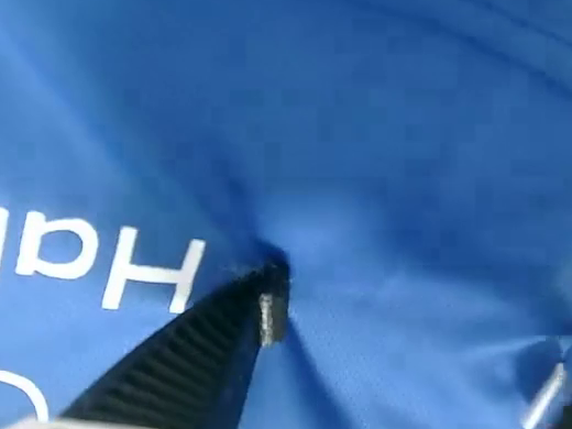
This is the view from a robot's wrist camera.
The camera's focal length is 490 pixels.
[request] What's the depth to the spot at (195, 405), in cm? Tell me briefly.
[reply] Somewhere near 8.9 cm.
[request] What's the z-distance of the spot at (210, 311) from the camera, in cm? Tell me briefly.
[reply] 11.0 cm from the camera.
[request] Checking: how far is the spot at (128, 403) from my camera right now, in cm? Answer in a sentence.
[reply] That's 8.6 cm.
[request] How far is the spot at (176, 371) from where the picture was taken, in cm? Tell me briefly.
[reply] 9.4 cm, roughly.
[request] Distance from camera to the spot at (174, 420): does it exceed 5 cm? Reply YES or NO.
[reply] YES.
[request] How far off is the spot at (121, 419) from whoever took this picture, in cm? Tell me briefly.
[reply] 8.3 cm, roughly.
